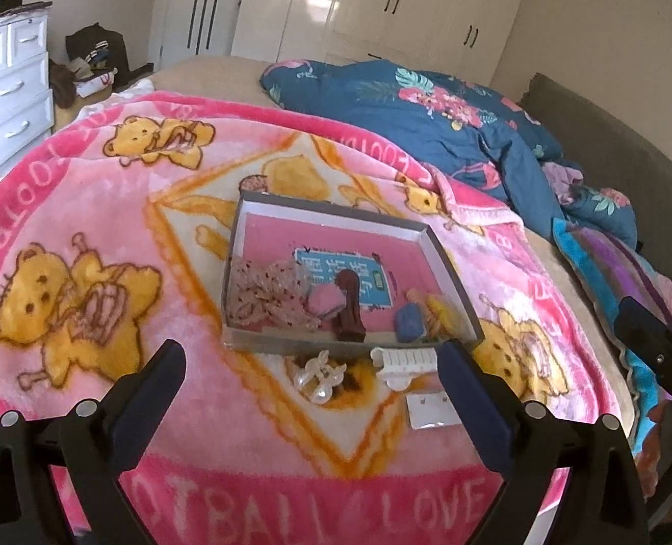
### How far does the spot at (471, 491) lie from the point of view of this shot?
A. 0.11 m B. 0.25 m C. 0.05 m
B

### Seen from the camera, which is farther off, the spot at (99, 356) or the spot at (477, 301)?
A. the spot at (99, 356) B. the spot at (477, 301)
B

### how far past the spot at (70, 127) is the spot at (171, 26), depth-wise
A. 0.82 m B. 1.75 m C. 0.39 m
B

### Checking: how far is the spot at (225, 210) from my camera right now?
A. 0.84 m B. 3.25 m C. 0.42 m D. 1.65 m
C

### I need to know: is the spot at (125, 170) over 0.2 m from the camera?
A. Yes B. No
A

